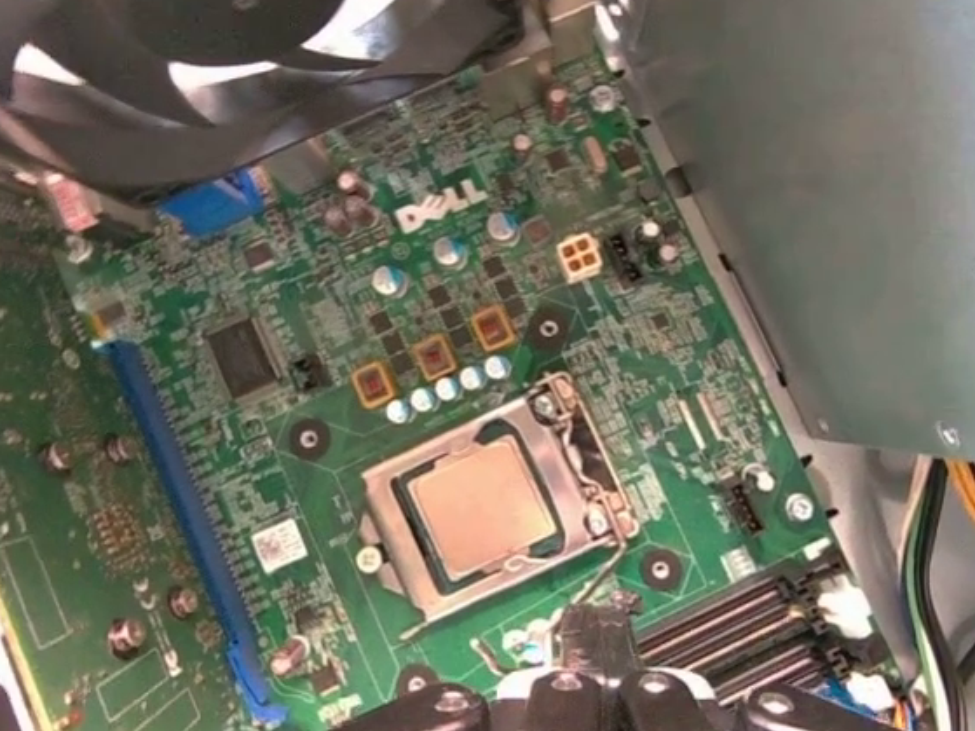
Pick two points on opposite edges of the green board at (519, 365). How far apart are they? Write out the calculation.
True size ≈ 15.9 cm
Edges: (212, 517), (708, 273)
Apparent size = √((708 − 212)² + (517 − 273)²) = 553 px
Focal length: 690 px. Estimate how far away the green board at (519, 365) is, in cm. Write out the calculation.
Depth = focal length × true size / apparent size = 690 × 15.9 / 553 = 19.8 cm
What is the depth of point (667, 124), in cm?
21.2
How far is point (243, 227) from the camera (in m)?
0.202
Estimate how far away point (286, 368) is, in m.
0.198
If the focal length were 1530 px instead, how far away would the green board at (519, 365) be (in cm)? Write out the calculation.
Depth = focal length × true size / apparent size = 1530 × 15.9 / 553 = 44.0 cm
